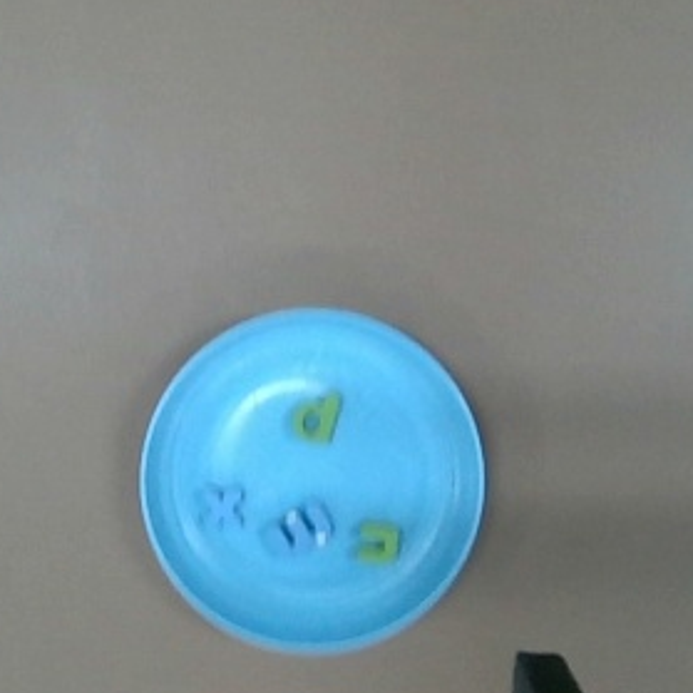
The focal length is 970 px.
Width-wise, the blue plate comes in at 7.8 inches.
